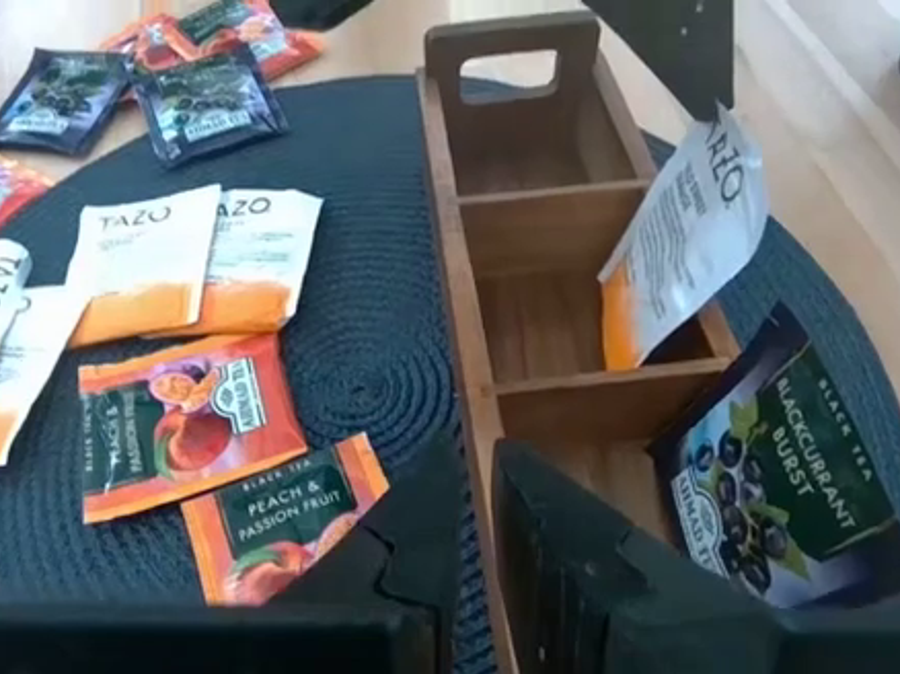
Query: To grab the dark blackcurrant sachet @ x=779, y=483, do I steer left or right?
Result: right
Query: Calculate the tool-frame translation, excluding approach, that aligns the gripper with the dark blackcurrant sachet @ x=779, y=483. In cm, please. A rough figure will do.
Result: right by 7 cm; down by 2 cm
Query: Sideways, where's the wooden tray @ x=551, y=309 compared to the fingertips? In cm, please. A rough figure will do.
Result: right by 4 cm
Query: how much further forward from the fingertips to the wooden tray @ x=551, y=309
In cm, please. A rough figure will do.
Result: approximately 15 cm
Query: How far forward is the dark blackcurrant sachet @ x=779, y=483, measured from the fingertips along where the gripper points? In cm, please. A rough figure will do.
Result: approximately 4 cm
